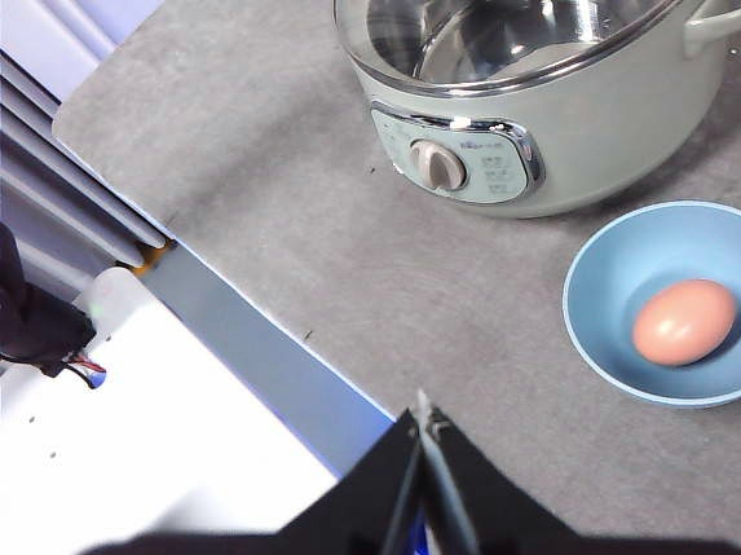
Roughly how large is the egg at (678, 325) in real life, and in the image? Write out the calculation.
Actual size: about 5.8 cm
Edges: (638, 349), (732, 295)
Size in the image = sqrt((732 - 638)^2 + (349 - 295)^2) = 108 px
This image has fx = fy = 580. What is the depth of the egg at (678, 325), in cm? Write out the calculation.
Distance from the camera = focal length * actual size / size in the image = 580 * 5.8 / 108 = 31.1 cm
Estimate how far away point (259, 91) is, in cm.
61.3
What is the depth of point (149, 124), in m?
0.653
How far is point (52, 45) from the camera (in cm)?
125.5
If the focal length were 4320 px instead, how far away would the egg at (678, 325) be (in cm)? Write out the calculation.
Distance from the camera = focal length * actual size / size in the image = 4320 * 5.8 / 108 = 232.0 cm
